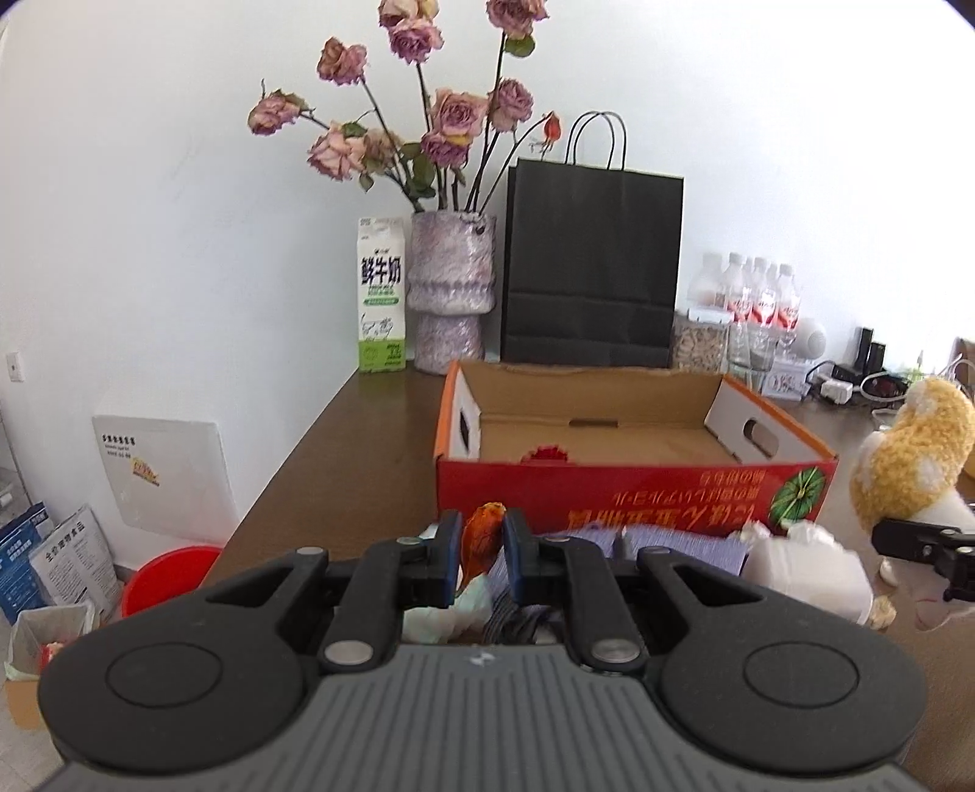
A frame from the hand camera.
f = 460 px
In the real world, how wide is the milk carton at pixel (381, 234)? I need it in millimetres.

I'd say 70 mm.

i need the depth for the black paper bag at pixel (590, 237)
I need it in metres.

Looks like 0.613 m.

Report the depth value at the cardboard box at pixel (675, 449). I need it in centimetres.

About 46.7 cm from the camera.

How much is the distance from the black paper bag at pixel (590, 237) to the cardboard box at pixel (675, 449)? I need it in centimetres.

About 33.1 cm.

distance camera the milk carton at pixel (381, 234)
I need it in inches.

About 24.6 in.

